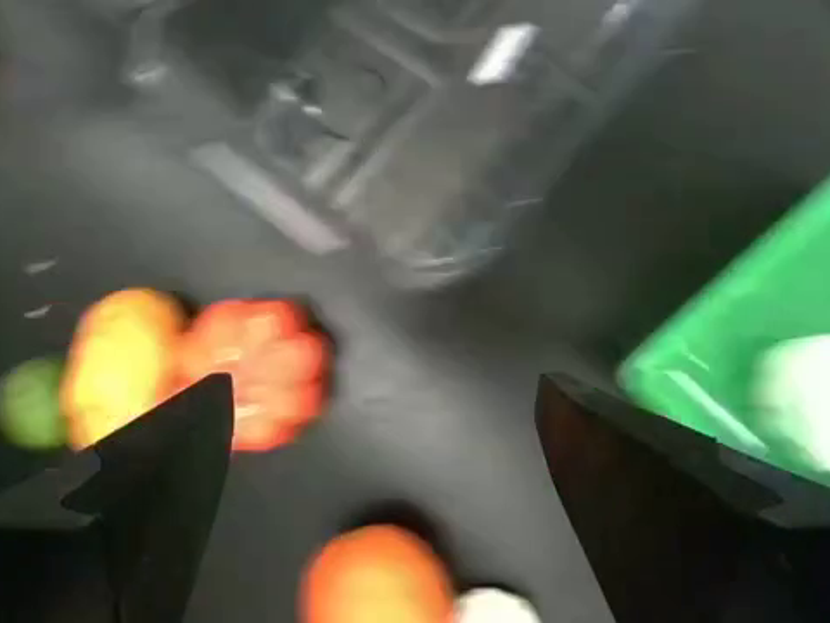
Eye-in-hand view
gripper left or right of the green basket seen at <811, 284>?
left

To reach the green basket seen at <811, 284>, which way would the orange-yellow fruit seen at <377, 577> need to slide across the image, right or left?
right

If the camera-carrying gripper advances 37 cm, do the fingertips travel past the point even with the green basket seen at <811, 284>?
yes

